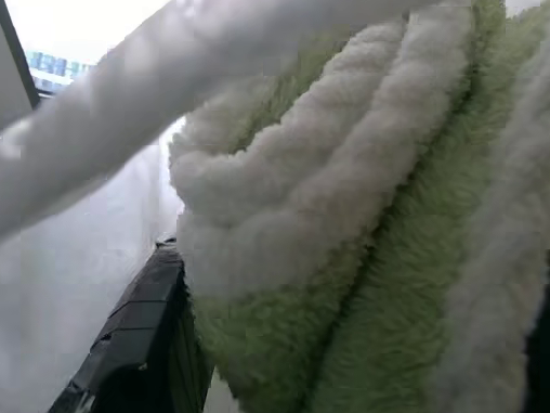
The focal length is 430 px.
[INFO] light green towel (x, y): (363, 263)
